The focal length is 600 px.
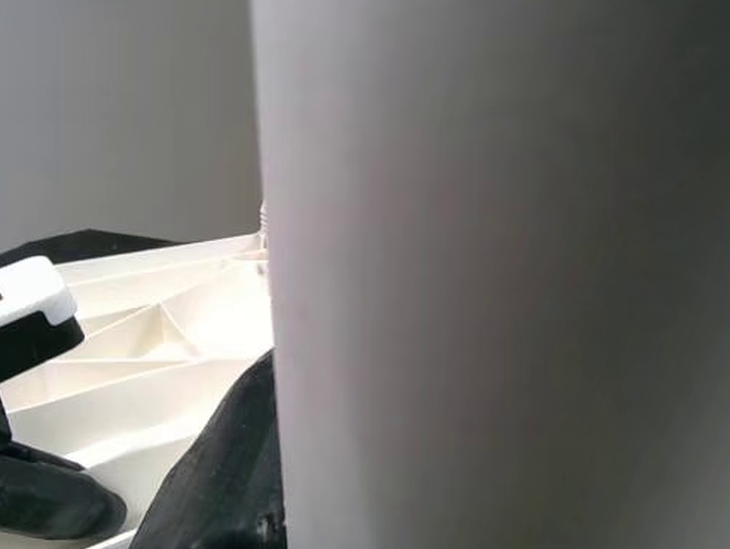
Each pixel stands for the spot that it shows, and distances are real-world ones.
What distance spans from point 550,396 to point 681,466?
0.048ft

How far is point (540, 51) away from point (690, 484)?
41 mm

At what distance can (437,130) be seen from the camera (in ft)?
0.15

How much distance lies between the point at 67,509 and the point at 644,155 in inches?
10.62

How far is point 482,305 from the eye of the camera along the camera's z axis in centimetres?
4.8

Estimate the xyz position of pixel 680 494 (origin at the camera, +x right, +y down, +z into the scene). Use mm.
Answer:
(29, 21, 54)

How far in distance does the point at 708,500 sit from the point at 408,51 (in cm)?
4.9

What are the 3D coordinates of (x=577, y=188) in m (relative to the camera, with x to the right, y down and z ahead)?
(0.016, -0.006, 0.044)

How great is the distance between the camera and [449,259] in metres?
0.05

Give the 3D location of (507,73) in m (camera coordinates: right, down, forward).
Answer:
(0.010, -0.014, 0.042)

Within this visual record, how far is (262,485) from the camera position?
0.208 ft

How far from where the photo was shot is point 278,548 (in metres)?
0.06

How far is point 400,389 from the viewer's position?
0.174ft

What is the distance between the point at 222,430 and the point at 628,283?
4.8 centimetres

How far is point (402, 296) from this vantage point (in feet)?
0.16

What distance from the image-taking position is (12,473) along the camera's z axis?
232mm

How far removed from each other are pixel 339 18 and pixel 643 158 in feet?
0.08

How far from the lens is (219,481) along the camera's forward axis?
6.4 centimetres
